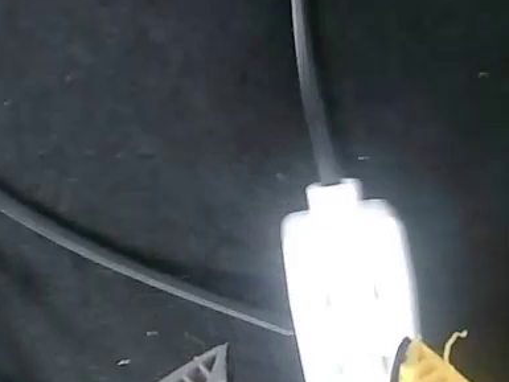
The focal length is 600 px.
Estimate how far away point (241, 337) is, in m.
0.176
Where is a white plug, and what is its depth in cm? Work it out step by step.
Position in the image: (347, 257)
Endpoints: (290, 298), (411, 279)
Apparent span = √((411 − 290)² + (298 − 279)²) = 122 px
True span ≈ 3.1 cm
Depth = focal length × true span ÷ apparent span = 600 × 3.1 ÷ 122 = 15.2 cm
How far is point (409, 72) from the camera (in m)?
0.146
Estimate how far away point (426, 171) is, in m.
0.157
